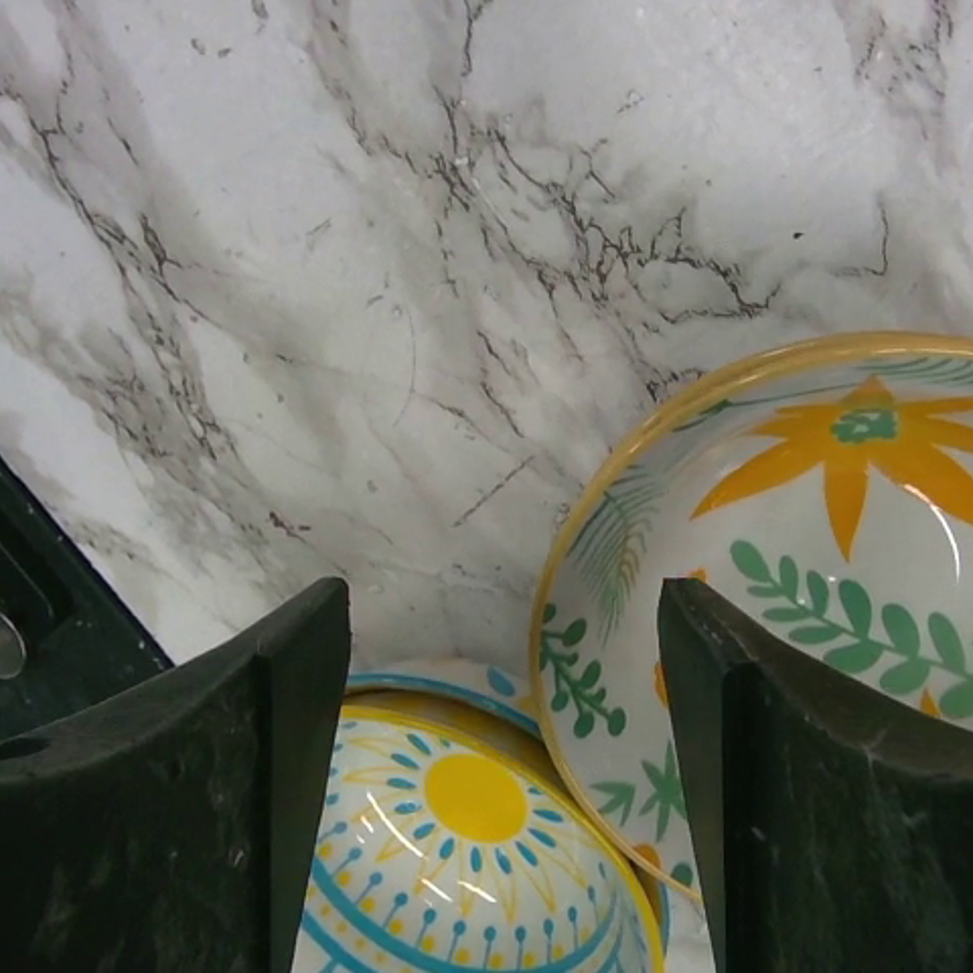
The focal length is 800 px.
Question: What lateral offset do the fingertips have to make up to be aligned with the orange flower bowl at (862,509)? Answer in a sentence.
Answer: Relative to the jaws, the side-to-side position of the orange flower bowl at (862,509) is 7.7 centimeters right.

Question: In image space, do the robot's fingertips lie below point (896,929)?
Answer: No.

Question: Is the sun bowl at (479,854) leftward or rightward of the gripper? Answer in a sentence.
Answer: The sun bowl at (479,854) lies to the gripper's left.

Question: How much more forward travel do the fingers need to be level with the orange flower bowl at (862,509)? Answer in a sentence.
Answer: To be level with the orange flower bowl at (862,509), the gripper must still advance 2.5 centimeters.

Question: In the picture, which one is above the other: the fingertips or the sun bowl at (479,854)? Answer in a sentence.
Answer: In the picture, the fingertips are above the sun bowl at (479,854).

